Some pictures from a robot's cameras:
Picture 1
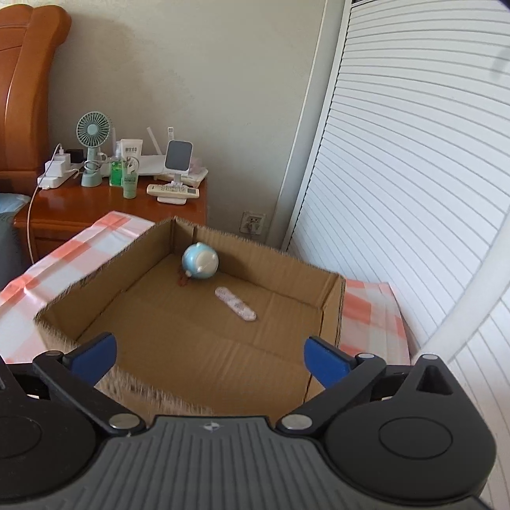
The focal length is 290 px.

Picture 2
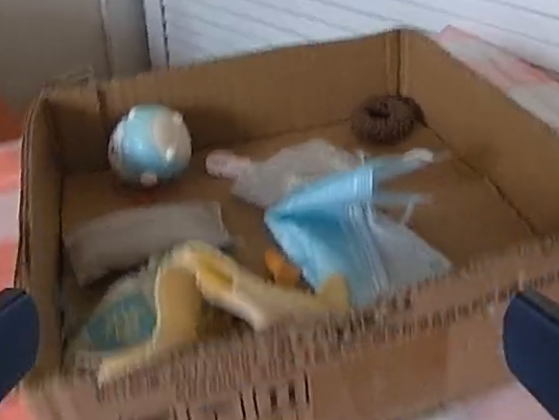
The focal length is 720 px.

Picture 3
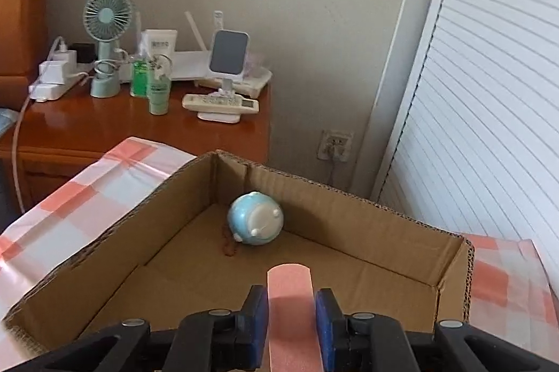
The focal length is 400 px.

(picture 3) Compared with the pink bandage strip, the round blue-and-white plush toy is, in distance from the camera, farther.
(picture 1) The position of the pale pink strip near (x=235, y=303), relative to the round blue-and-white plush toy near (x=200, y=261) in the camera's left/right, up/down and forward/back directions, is 44 mm right, 53 mm down and 1 mm forward.
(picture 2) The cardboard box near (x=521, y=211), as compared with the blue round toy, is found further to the right in the image.
